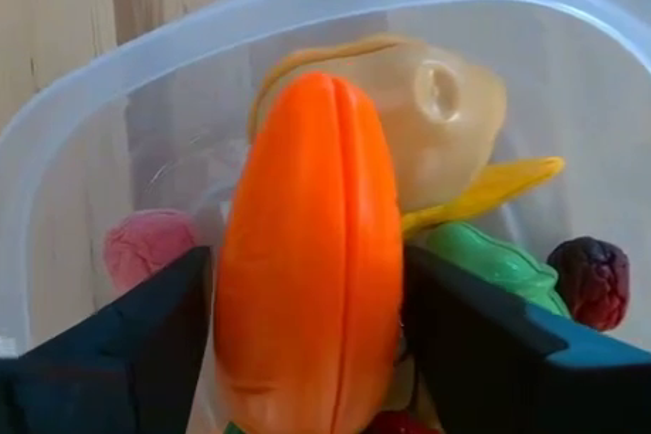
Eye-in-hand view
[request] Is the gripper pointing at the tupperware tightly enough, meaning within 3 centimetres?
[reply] No
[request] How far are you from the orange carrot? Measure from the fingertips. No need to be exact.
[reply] Approximately 3 centimetres
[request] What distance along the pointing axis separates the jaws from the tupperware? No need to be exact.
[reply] Approximately 6 centimetres
